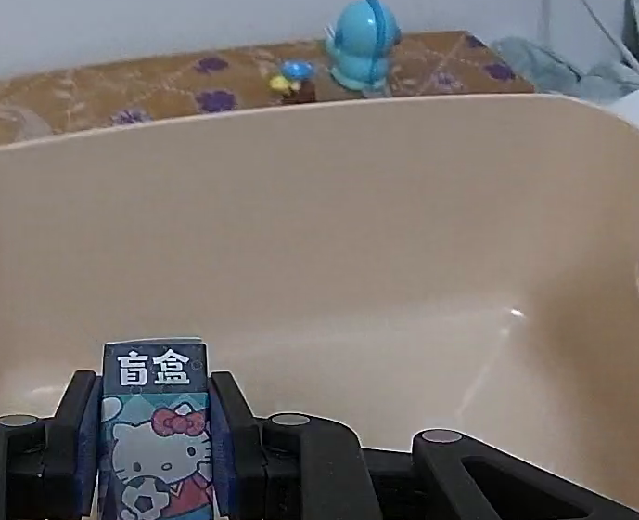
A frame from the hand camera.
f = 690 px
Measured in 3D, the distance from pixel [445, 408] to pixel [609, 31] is 60.0 cm.
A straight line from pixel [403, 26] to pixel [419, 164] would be 36.9 cm long.
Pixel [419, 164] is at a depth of 28.1 cm.
